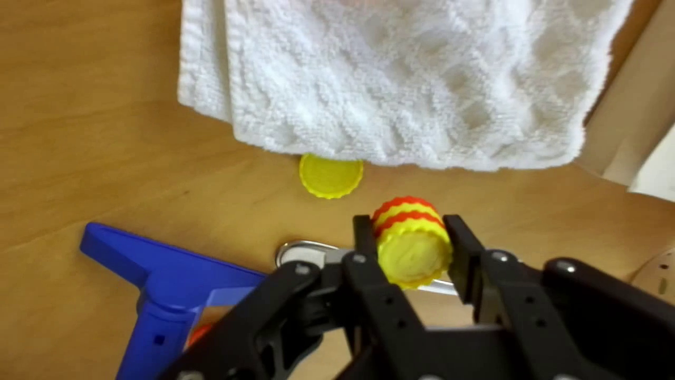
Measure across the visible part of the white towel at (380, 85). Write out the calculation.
Physical span ≈ 17.1 cm
Edge pixels: (179, 85), (603, 85)
Span in pixels = 603 − 179 = 424 px
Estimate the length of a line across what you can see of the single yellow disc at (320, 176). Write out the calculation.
Physical span ≈ 3.1 cm
Edge pixels: (299, 174), (359, 182)
Span in pixels = √((359 − 299)² + (182 − 174)²) = 61 px
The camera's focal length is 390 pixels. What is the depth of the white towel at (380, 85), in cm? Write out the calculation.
Distance = focal length × physical span ÷ span in pixels = 390 × 17.1 ÷ 424 = 15.7 cm
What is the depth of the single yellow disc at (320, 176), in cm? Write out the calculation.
Distance = focal length × physical span ÷ span in pixels = 390 × 3.1 ÷ 61 = 19.8 cm
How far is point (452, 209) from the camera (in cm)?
22.5
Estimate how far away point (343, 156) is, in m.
0.173
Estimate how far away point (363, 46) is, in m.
0.153
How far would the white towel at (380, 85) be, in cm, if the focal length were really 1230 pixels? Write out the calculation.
Distance = focal length × physical span ÷ span in pixels = 1230 × 17.1 ÷ 424 = 49.6 cm
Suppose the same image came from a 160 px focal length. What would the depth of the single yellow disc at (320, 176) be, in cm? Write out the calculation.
Distance = focal length × physical span ÷ span in pixels = 160 × 3.1 ÷ 61 = 8.1 cm
